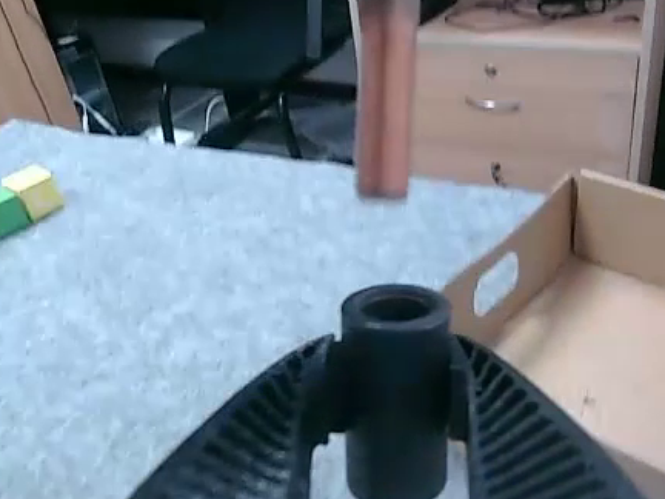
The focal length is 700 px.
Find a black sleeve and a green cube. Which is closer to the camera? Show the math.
Black sleeve: pixel (397, 367), depth: about 12.2 cm
Green cube: pixel (11, 200), depth: about 57.3 cm
Depths: 12.2 < 57.3
Answer: black sleeve
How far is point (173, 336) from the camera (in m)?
0.434
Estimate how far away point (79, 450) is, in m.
0.370
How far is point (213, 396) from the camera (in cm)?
39.1
